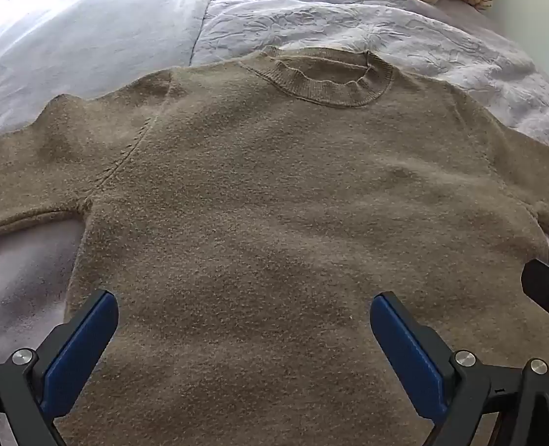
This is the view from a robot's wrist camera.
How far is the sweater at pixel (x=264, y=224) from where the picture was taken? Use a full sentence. The camera sees the sweater at pixel (x=264, y=224) at a depth of 8.4 in.
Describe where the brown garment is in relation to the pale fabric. The brown garment is lying on top of the pale fabric.
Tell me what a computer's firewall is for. Blocking unwanted network traffic
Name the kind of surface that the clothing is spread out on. A pale, soft cover, probably on a bed
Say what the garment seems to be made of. It seems to be made of a soft knitted fabric, perhaps wool.
